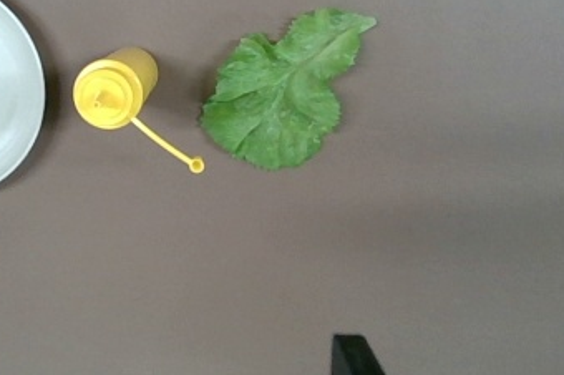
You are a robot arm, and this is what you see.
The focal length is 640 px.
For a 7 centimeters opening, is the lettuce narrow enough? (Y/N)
N
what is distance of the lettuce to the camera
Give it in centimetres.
about 56.7 centimeters
